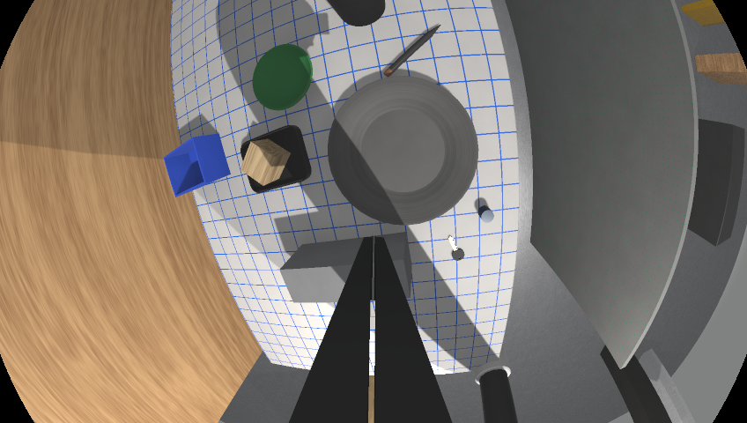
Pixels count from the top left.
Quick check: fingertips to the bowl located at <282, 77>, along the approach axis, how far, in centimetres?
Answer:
30.9 cm
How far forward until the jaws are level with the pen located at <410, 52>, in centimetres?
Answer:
28.5 cm
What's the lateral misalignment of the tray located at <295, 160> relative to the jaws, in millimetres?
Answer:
left 126 mm
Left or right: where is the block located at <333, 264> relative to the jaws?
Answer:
left
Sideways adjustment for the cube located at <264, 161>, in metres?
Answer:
left 0.160 m
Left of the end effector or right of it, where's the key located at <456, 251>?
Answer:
right
